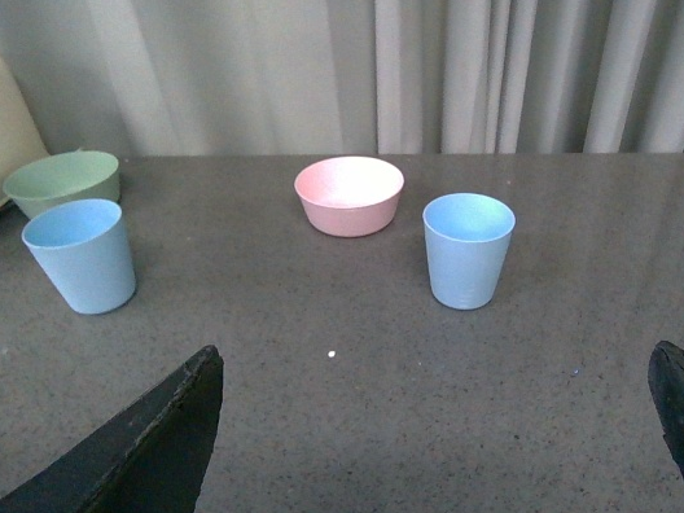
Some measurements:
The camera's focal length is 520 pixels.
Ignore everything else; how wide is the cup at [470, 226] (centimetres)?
~6.6 centimetres

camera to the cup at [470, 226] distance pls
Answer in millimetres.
~475 millimetres

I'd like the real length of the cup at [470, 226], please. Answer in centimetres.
~10.4 centimetres

